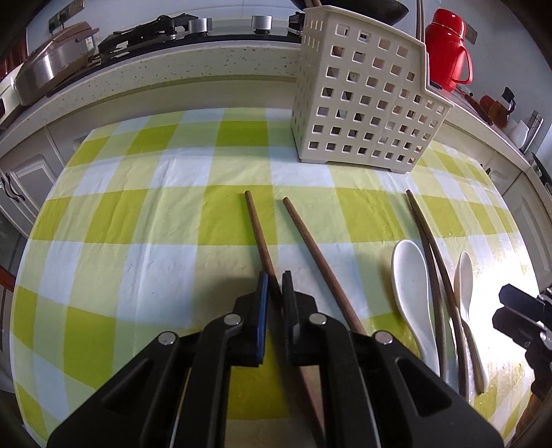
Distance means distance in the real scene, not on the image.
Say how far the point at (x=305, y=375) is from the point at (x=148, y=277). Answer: 0.119m
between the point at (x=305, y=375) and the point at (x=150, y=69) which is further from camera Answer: the point at (x=150, y=69)
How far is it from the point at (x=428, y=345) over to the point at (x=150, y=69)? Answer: 0.379m
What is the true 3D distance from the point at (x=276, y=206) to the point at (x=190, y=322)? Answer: 0.106m
